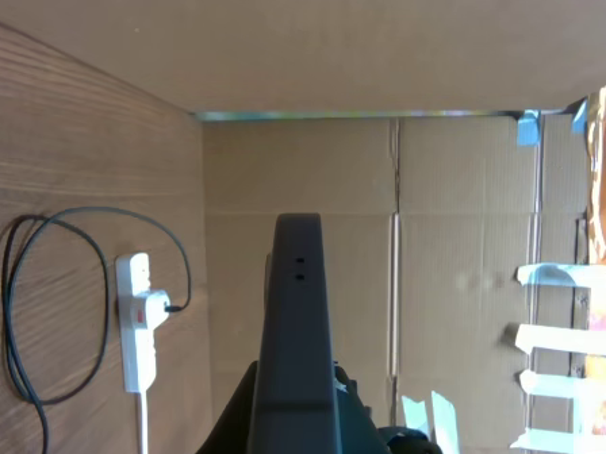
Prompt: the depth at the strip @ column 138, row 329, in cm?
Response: approximately 62.2 cm

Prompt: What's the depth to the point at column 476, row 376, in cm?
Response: approximately 98.4 cm

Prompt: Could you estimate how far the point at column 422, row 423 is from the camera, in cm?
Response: approximately 100.3 cm

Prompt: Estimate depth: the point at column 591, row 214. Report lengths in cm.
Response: approximately 94.4 cm

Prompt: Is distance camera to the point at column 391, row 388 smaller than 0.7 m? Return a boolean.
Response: false

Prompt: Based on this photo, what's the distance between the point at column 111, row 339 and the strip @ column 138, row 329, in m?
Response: approximately 0.038 m

